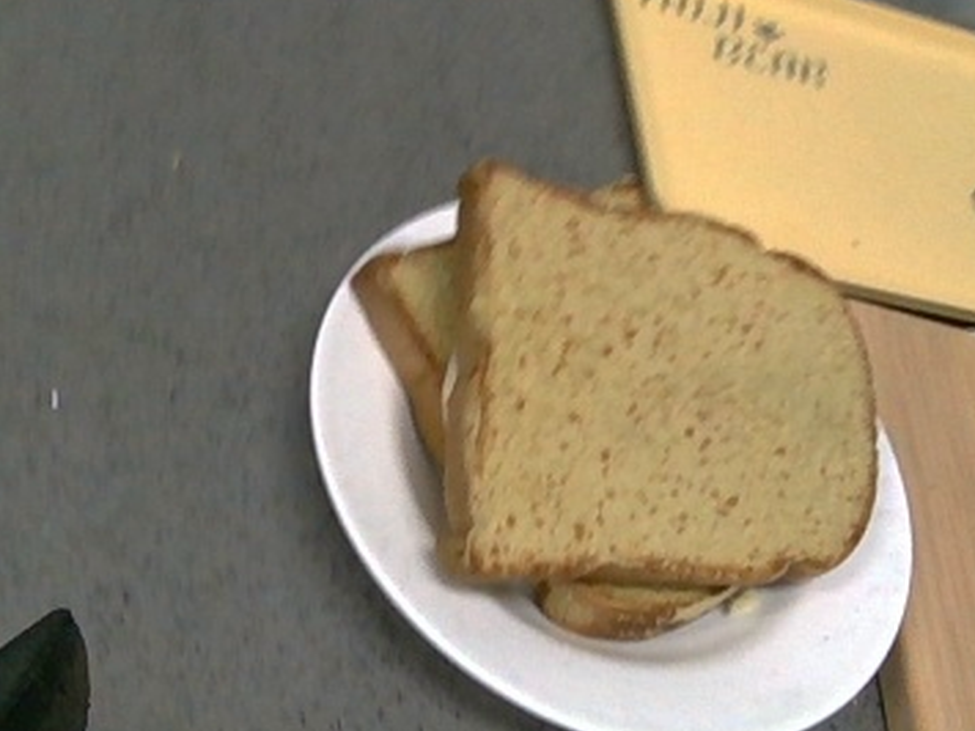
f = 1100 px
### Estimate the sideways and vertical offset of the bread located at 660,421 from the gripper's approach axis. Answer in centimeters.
5.3 to the right; 7.9 down

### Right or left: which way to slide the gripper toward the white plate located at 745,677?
right

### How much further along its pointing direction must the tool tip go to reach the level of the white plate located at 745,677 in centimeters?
16.0

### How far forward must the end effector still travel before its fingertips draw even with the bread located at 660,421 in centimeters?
19.4

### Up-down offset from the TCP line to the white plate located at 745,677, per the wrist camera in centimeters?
14.3 down

